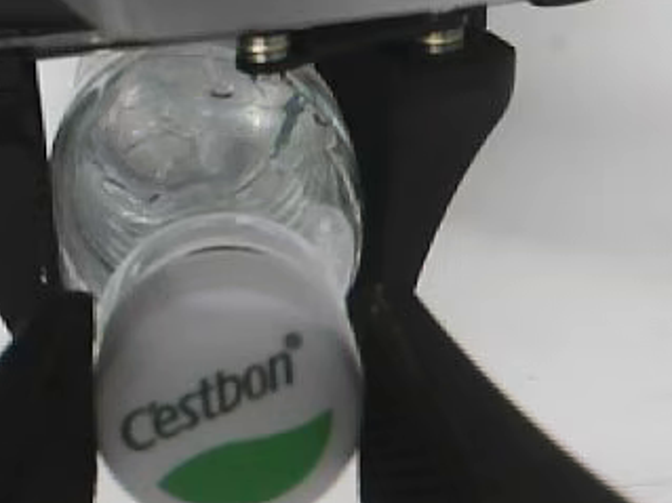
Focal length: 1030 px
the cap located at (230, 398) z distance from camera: 11.8 centimetres
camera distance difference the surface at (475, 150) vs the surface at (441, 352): 7.5 centimetres
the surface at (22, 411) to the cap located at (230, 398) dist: 3.1 centimetres
